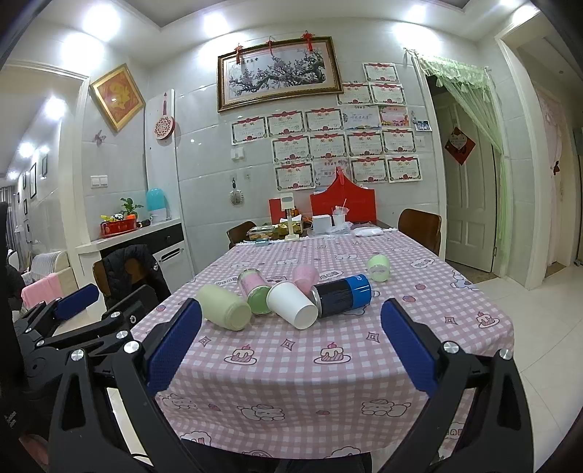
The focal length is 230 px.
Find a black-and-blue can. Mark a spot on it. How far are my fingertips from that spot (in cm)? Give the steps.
Where the fingertips would meet: pixel (292, 299), depth ≈ 12.9 cm
Black-and-blue can: pixel (343, 293), depth ≈ 40.5 cm
Forward = object depth − fingertip depth = 40.5 − 12.9 = 27.6 cm
Right of the fingertips ≈ 9.7 cm
Down from the fingertips ≈ 6.9 cm
Distance = √(forward² + right² + down²) = √(27.6² + 9.7² + 6.9²) = 30.1 cm
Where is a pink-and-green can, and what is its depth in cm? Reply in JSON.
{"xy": [257, 291], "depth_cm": 44.3}
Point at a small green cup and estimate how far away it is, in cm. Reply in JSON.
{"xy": [379, 267], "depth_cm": 52.7}
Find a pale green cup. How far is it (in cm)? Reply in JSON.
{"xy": [226, 307], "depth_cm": 38.2}
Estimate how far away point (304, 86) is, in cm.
141.1
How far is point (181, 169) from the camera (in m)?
1.666
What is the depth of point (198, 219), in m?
1.737
